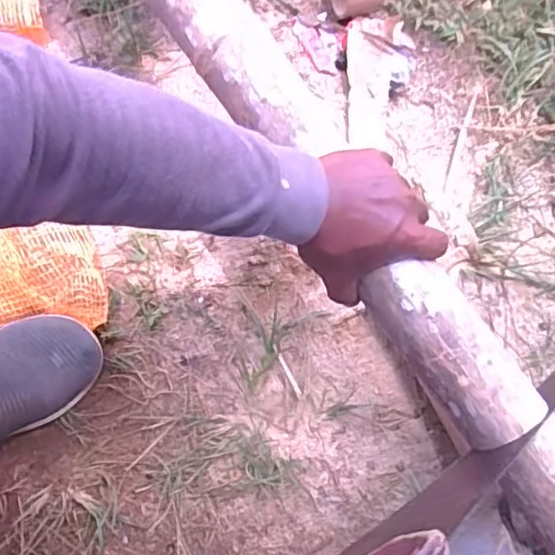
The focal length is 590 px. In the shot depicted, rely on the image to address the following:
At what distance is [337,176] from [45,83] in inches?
9.03

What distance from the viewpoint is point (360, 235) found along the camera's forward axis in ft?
1.472

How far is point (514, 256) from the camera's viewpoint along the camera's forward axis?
748mm

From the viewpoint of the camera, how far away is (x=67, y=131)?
0.290 metres

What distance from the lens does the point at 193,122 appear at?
351mm

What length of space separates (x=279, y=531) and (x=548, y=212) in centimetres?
51.7

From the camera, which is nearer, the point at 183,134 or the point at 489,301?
the point at 183,134

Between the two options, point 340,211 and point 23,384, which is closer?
point 340,211

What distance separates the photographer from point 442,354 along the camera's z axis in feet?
1.572

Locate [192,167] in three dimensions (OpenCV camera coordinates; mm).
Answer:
(-53, -65, 353)

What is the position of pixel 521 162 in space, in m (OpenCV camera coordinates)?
(0.305, -0.143, 0.798)

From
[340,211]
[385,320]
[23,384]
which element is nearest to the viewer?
[340,211]

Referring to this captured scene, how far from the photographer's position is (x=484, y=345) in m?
0.479

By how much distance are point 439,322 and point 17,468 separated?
44.8cm

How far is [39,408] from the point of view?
1.837 ft

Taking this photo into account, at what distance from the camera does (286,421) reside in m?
0.615

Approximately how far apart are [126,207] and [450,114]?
589 millimetres

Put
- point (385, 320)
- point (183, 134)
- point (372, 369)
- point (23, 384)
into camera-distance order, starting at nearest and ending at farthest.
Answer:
1. point (183, 134)
2. point (385, 320)
3. point (23, 384)
4. point (372, 369)

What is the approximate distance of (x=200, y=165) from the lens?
357 mm

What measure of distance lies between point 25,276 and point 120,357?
0.443 feet

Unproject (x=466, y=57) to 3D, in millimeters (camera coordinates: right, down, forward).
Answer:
(245, -289, 832)

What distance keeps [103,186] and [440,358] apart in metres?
0.299

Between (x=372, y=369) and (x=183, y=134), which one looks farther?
(x=372, y=369)
